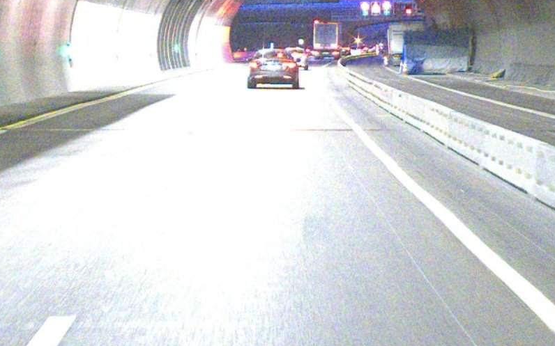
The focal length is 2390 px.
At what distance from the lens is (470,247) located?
1805 cm

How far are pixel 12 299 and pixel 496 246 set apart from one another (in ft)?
16.7

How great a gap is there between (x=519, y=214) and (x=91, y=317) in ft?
28.9

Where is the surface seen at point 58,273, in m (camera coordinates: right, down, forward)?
(-1.45, 0.67, 15.93)

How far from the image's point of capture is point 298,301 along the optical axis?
14.4m

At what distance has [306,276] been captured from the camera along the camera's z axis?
1581cm

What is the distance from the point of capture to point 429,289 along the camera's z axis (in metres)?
15.0

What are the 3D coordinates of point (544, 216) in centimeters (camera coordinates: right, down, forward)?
(239, 38, 2134)

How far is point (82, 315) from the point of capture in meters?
13.4

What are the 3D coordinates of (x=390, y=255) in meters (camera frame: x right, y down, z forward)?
(0.82, 0.60, 17.34)

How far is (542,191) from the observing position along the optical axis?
25.1m

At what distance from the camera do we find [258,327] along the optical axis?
42.4 ft

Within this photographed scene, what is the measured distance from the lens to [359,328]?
1282cm

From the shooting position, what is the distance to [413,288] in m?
15.0
